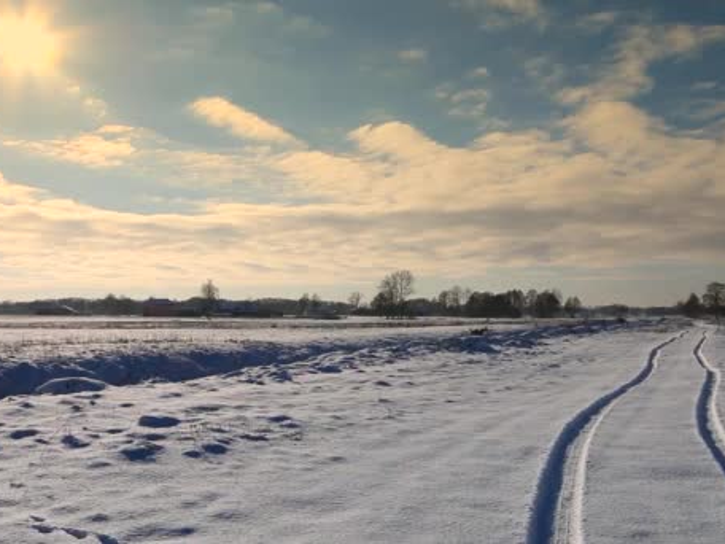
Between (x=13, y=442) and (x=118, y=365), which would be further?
(x=118, y=365)

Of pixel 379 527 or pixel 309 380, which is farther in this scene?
pixel 309 380

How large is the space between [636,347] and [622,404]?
76.5 feet

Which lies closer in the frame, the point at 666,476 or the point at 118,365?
the point at 666,476

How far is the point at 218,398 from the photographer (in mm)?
14291

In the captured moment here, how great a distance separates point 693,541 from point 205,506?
4868 mm

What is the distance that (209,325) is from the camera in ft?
219

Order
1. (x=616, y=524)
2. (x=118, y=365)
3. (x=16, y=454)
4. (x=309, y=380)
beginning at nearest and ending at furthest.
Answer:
1. (x=616, y=524)
2. (x=16, y=454)
3. (x=309, y=380)
4. (x=118, y=365)

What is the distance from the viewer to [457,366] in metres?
22.6

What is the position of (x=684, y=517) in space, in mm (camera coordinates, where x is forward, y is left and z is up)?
(5638, -3205, -2452)

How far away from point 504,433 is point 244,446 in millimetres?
4298

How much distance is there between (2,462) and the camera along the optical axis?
8.54m

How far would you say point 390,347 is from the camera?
30791 mm

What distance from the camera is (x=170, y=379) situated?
2148cm

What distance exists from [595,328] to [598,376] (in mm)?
45222

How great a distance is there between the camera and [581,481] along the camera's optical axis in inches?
271

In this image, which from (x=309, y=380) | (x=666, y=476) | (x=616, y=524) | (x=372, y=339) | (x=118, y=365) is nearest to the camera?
(x=616, y=524)

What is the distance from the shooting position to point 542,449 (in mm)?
8535

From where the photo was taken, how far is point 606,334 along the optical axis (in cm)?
5001

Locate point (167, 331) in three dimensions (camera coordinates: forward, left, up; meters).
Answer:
(48.84, 15.53, -4.82)

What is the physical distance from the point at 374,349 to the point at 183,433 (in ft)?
65.5

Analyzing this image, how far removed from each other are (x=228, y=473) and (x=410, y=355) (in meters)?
19.8

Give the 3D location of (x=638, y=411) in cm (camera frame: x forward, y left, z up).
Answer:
(1186, -574, -291)
